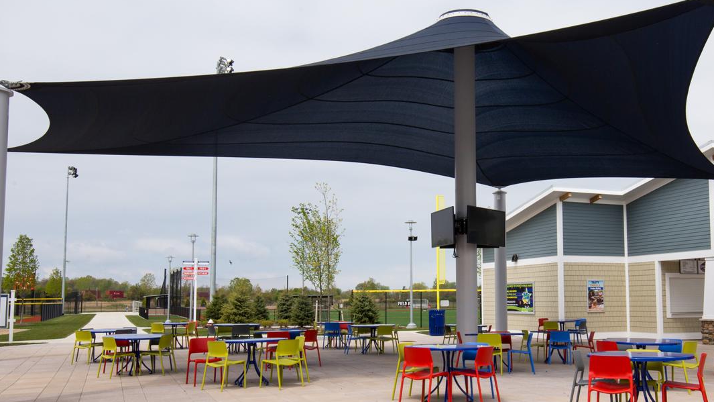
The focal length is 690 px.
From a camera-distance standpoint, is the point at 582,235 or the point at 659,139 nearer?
the point at 659,139

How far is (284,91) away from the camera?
1134cm

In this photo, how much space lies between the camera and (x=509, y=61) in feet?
40.7

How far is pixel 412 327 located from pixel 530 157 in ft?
43.2

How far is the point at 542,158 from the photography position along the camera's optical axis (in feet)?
55.8

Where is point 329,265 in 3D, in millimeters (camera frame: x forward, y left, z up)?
(28556, 1091, -2644)

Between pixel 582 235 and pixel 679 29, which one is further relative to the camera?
pixel 582 235

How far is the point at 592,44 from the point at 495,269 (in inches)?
438

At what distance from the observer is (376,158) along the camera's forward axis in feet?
59.3

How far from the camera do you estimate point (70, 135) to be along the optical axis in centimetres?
1225

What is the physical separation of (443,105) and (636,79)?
15.8 feet

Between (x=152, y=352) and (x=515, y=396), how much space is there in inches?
300

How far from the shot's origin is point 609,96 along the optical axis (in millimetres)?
11783

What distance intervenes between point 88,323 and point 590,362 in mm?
33785

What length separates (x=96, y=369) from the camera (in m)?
14.3

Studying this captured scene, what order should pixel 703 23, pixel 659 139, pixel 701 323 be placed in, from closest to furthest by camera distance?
1. pixel 703 23
2. pixel 659 139
3. pixel 701 323

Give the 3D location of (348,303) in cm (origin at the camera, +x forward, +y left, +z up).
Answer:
(3056, 33, -450)

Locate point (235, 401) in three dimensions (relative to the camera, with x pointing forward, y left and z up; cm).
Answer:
(947, 163, -272)

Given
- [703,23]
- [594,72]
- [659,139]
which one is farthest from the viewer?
[659,139]

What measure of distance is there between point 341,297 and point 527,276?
14.9 meters

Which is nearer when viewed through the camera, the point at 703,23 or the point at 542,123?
the point at 703,23

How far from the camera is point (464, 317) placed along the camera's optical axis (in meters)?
12.5

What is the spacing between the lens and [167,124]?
40.3 ft
